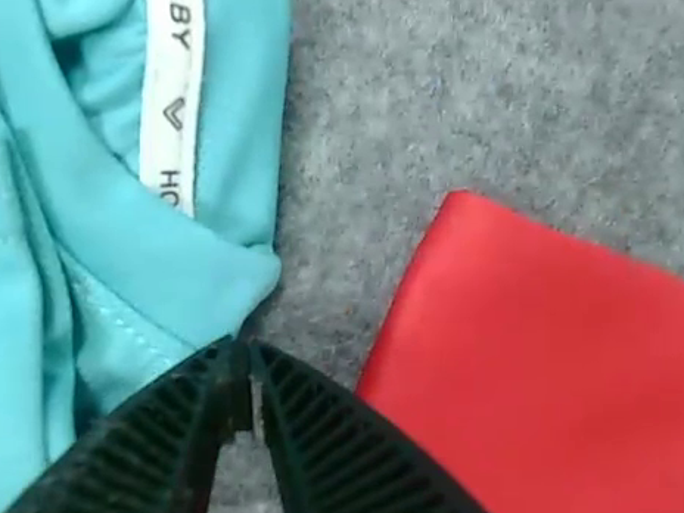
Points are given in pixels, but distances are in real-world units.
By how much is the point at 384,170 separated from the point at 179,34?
0.168 feet

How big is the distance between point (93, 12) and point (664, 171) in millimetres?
130

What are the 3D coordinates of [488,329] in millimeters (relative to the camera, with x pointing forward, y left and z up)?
(140, -30, -15)

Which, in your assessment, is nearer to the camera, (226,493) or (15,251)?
(15,251)

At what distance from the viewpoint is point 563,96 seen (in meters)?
0.155

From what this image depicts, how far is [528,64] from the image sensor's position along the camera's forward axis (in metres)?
0.152

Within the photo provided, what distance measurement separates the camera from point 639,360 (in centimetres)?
14.9

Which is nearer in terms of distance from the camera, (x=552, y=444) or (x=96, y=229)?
(x=96, y=229)

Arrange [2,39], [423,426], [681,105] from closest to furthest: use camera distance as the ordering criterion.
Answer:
[2,39] → [423,426] → [681,105]

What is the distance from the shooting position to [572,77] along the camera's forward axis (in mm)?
155

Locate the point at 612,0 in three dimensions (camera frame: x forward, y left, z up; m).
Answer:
(0.156, -0.060, 0.057)

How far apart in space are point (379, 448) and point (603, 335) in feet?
0.226

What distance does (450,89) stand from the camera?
14.8 centimetres

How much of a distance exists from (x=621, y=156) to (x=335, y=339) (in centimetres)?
7.8

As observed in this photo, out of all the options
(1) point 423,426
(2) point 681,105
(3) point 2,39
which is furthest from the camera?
(2) point 681,105

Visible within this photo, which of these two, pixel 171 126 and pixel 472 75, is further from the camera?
pixel 472 75

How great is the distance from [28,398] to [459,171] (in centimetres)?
9.9

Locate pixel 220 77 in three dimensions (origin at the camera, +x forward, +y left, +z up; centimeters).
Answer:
(12.7, 2.3, 3.4)

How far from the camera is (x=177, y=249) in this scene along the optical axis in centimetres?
12.5

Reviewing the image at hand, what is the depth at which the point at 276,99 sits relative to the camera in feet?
0.437

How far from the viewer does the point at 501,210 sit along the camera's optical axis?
0.456 ft

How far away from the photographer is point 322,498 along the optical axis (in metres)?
0.092
